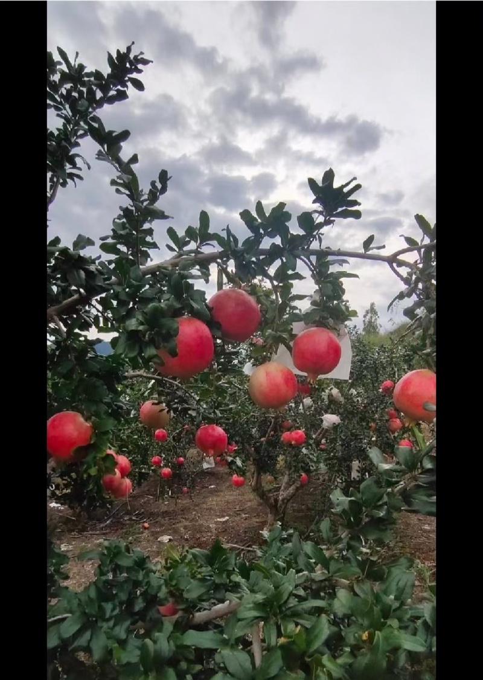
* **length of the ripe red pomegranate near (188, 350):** 90 mm
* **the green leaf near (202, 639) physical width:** 27 mm
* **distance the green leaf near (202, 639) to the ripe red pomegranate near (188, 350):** 416 mm
